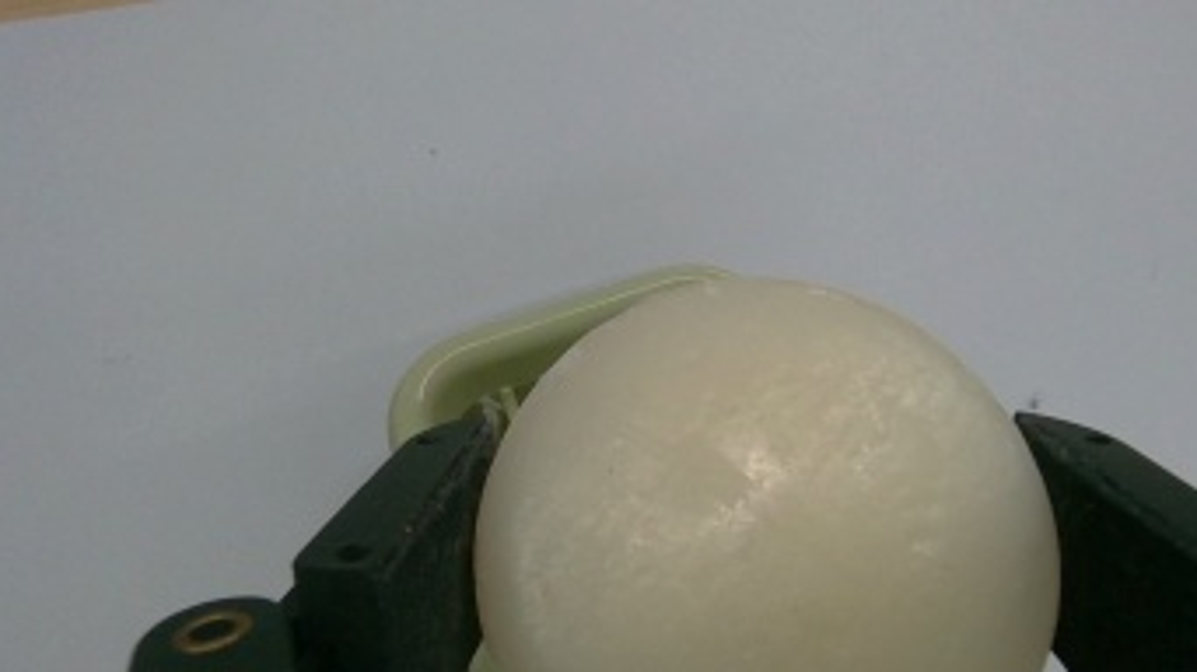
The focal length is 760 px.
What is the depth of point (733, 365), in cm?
7.9
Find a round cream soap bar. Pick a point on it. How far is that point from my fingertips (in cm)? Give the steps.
Where the fingertips would meet: at (737, 470), depth ≈ 11.4 cm
Round cream soap bar: at (768, 551), depth ≈ 7.2 cm
Ahead = object depth - fingertip depth = 7.2 - 11.4 = -4.2 cm
Right of the fingertips ≈ -0.1 cm
Down from the fingertips ≈ 0.5 cm
Straight-line distance = sqrt(ahead^2 + right^2 + down^2) = sqrt((-4.2)^2 + (-0.1)^2 + 0.5^2) = 4.2 cm
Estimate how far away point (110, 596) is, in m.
0.158
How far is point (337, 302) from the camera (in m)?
0.194
